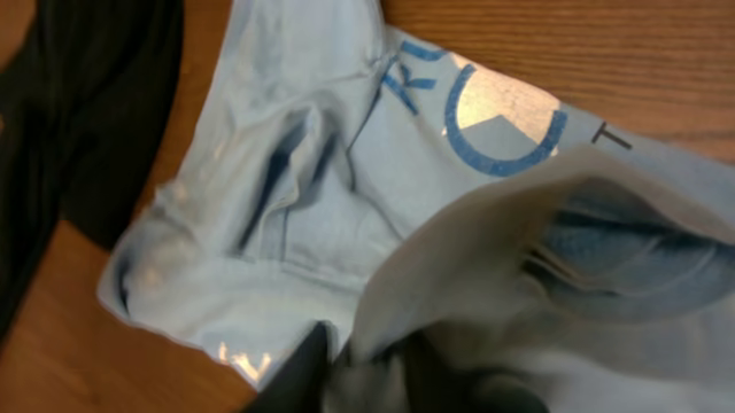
Question: To avoid the black garment at (90,76), does the gripper need to move down or up in the image?
Answer: down

Question: If the gripper picked up the cloth at (358,126), would it bring it closer to the camera or farther from the camera to place it at the black garment at (90,76)?
Answer: farther

Question: Which way — right or left — should the gripper move to line up with the black garment at (90,76)?
Answer: left

Question: Seen in the photo, is the black garment at (90,76) positioned left or right of the cloth at (358,126)?
Answer: left

